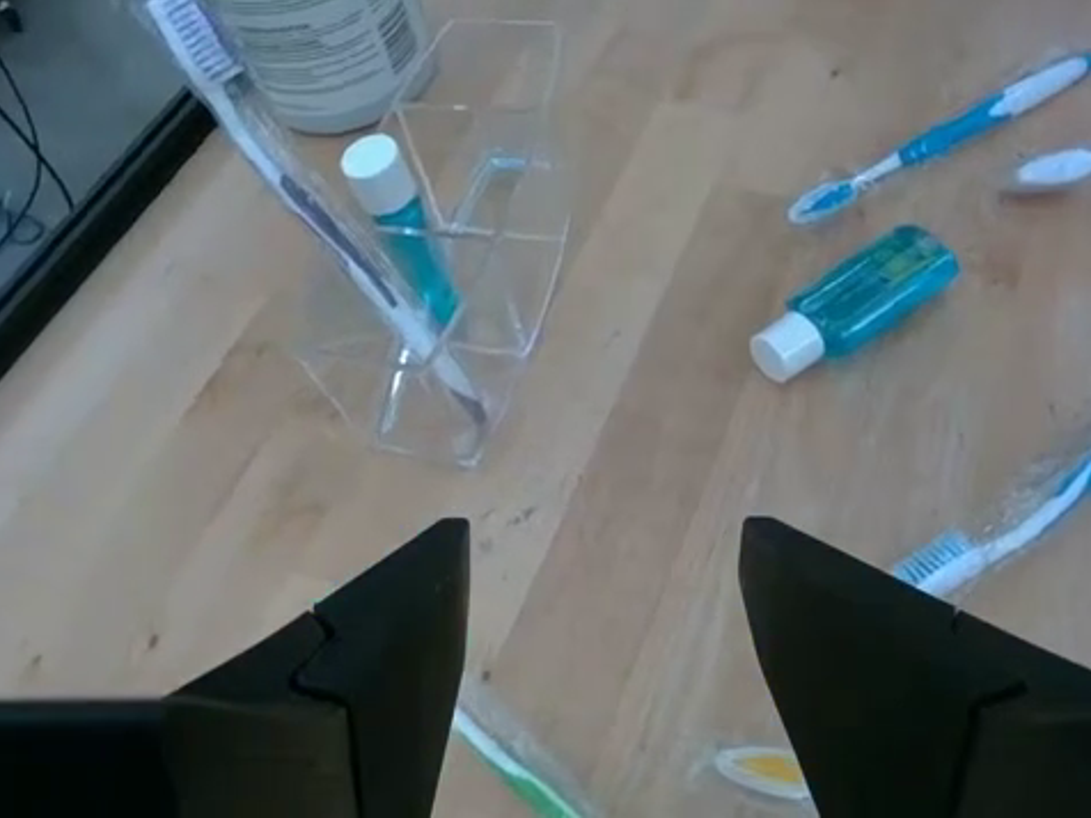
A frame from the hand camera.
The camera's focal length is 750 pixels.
Were the photo reflected across its vertical midline, where would the white cap at (789, 340) end up, left or right? Answer: left
Someone facing the camera is told to glance toward the white cap at (789, 340). With 12 o'clock straight ahead, should they glance nearer 3 o'clock or 9 o'clock? Answer: 9 o'clock
